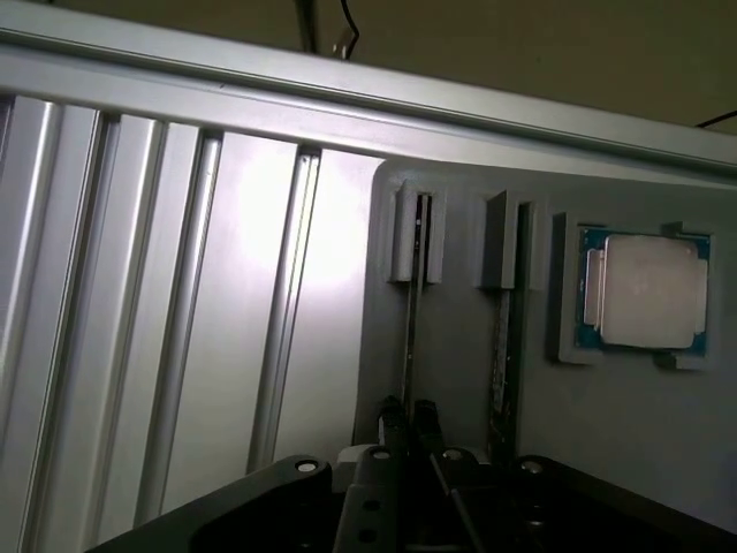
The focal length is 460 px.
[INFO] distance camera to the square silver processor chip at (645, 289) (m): 0.17
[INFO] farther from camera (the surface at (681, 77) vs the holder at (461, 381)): surface at (681, 77)
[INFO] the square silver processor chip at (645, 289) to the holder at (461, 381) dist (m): 0.08
